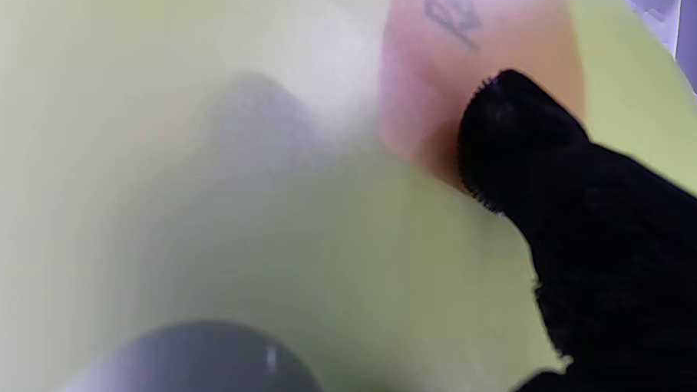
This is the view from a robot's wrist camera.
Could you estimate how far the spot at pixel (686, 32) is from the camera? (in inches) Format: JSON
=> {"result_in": 66.9}
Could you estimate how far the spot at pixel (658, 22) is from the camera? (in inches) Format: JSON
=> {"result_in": 36.7}
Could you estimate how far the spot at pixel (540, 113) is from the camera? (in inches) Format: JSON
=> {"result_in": 3.2}
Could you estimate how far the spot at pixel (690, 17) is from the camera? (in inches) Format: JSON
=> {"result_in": 67.1}
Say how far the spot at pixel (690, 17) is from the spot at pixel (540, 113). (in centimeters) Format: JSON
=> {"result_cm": 232.1}
